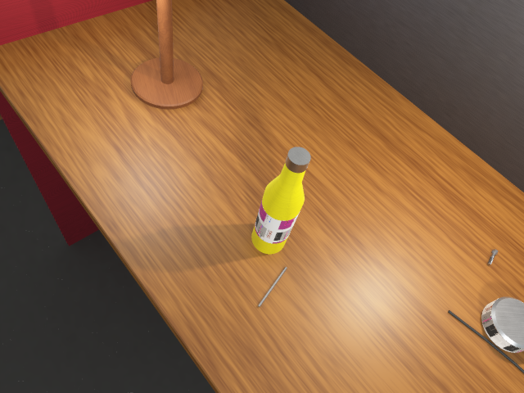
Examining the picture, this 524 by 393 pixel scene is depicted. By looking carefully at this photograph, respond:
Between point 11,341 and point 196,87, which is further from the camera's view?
point 11,341

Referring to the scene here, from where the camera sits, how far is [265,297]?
0.653 m

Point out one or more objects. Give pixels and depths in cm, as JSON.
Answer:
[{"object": "bottle", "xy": [281, 204], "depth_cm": 57.8}]

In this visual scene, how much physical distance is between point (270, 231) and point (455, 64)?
554mm

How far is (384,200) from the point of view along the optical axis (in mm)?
804

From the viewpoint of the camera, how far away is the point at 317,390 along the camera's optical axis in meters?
0.593

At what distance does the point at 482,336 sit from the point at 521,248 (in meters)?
0.224

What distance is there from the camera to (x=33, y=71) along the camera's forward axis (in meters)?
0.841

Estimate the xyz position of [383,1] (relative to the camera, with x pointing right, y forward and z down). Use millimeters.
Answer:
(269, 907, -432)

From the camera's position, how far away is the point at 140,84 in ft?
2.789

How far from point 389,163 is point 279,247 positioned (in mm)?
331

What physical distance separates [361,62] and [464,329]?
0.666 metres

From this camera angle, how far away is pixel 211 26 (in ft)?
3.335

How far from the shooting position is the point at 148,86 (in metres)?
0.851

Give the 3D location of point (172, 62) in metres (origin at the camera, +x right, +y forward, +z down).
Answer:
(-0.181, 0.826, -0.270)

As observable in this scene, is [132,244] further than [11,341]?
No

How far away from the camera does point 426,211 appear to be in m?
0.805

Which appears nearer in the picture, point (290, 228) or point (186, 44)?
point (290, 228)
